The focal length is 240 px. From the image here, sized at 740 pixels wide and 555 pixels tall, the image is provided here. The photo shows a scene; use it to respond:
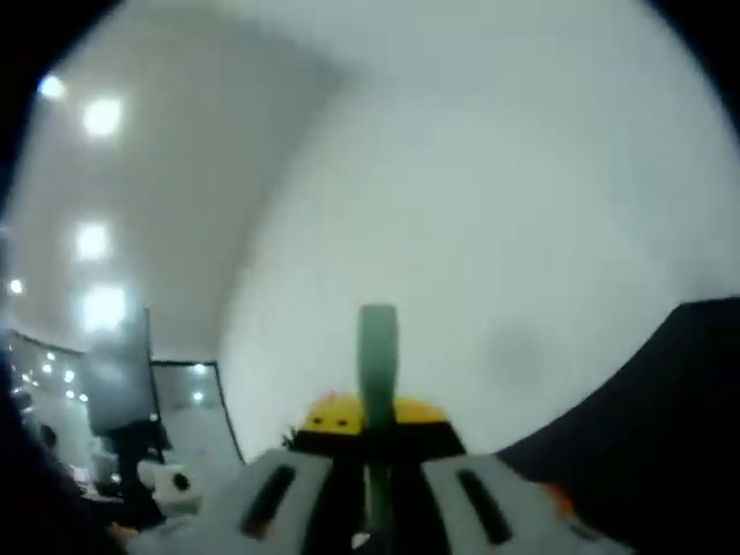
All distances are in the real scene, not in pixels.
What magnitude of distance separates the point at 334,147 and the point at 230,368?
200.5 centimetres

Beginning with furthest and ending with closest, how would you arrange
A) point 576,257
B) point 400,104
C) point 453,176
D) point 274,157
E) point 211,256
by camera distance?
point 211,256, point 274,157, point 400,104, point 453,176, point 576,257

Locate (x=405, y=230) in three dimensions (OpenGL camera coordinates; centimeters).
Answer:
(6.9, 13.3, -65.1)

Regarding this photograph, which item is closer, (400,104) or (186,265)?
(400,104)

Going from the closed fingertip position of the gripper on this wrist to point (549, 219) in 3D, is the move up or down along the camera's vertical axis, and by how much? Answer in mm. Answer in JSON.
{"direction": "up", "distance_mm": 178}

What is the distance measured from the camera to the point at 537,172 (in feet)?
1.34

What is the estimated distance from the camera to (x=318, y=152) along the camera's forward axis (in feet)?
3.45

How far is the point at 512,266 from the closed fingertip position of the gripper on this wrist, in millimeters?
422

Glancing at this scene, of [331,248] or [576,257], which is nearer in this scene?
[576,257]

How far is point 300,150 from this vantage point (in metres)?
1.21

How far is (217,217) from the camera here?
4.445ft

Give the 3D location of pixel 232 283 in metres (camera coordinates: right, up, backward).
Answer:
(-1.248, -0.037, -1.794)

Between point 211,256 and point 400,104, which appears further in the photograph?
point 211,256

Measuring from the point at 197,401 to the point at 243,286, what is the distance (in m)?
1.55

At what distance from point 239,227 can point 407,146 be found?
4.516 feet

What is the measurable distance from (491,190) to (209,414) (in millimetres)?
2888

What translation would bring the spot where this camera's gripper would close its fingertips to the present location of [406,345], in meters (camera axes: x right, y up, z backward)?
(0.057, -0.114, -0.482)

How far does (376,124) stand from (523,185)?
61.3 centimetres

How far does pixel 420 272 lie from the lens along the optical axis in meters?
0.60

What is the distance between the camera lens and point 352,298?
0.77 metres

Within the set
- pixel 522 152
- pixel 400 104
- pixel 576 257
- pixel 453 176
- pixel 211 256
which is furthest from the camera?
pixel 211 256

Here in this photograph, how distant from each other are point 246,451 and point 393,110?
2.67 m

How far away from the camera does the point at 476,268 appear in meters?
0.50

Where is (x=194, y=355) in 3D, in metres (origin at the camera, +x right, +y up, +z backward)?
(-2.072, -0.852, -2.037)

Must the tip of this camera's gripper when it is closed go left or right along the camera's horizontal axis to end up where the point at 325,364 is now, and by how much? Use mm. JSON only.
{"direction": "left", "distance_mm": 210}

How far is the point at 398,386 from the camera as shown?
24.10 inches

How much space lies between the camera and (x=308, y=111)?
1.18m
